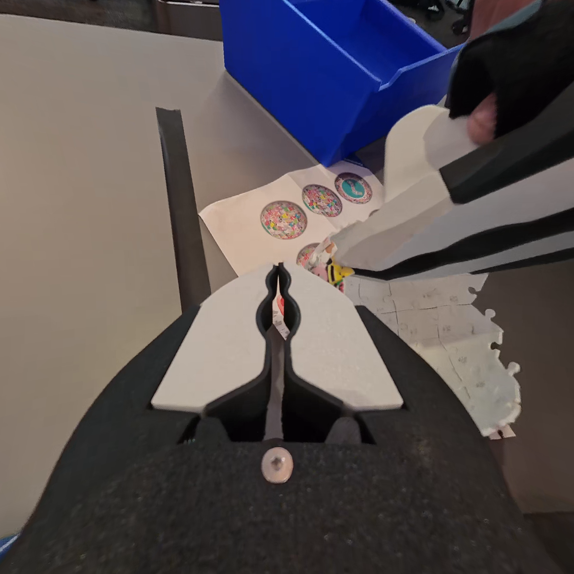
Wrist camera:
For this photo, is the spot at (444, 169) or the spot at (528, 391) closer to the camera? The spot at (444, 169).
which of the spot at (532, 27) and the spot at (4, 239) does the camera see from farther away The spot at (4, 239).
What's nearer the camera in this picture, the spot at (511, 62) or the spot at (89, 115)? The spot at (511, 62).
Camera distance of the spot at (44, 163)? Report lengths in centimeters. About 21.7cm.
